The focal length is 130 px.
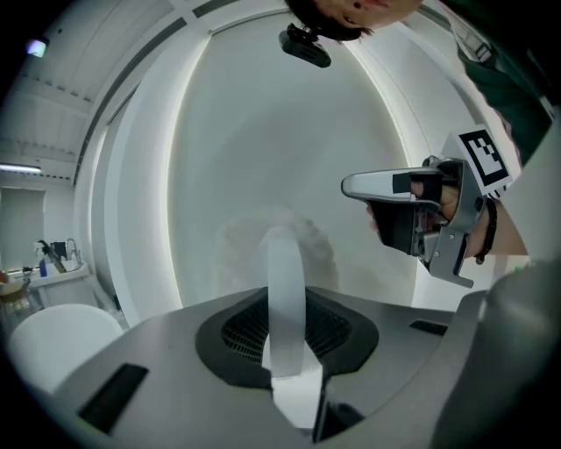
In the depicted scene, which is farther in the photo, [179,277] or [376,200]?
[179,277]

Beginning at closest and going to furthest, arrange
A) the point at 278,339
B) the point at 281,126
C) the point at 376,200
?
the point at 278,339 < the point at 376,200 < the point at 281,126

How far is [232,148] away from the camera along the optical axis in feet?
1.051

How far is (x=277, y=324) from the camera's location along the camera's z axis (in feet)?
0.255

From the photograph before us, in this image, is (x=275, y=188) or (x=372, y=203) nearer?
(x=372, y=203)

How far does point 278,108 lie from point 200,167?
27.9cm

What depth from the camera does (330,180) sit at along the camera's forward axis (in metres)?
0.305

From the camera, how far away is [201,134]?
334 mm

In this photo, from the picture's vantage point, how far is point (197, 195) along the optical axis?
1.150 ft

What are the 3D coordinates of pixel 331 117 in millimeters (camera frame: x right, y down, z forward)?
(134, -279, 276)

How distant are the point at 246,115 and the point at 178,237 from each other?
43.5 cm

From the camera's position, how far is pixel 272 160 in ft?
1.029

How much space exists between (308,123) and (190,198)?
0.395 m

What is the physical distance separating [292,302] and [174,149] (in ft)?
1.843

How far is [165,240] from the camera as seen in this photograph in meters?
0.374

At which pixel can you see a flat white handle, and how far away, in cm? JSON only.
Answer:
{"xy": [286, 294], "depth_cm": 8.2}

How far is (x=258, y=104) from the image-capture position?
0.299 metres

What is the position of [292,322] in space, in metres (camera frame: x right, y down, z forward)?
(0.008, 0.066, 0.078)
